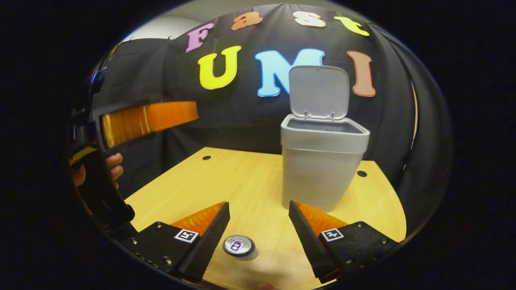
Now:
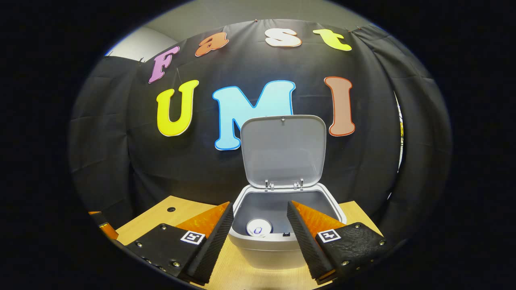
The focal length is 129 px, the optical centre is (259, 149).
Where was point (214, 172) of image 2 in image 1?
[254, 118]
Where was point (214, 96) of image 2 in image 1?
[256, 56]
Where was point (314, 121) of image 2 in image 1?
[341, 73]
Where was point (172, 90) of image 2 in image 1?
[215, 54]
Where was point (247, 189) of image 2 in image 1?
[290, 116]
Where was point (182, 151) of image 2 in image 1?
[224, 102]
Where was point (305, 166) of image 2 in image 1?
[335, 105]
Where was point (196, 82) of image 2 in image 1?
[239, 47]
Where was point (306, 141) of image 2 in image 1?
[334, 84]
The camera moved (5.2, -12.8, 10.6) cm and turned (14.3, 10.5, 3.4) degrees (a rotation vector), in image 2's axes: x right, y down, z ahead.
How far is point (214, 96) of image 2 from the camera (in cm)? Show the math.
Same point in image 1: (256, 56)
Lens distortion: too large to triangulate
Estimated depth ≈ 47.8 cm
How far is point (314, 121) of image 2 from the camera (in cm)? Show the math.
Same point in image 1: (341, 73)
Lens distortion: too large to triangulate
Estimated depth ≈ 24.6 cm
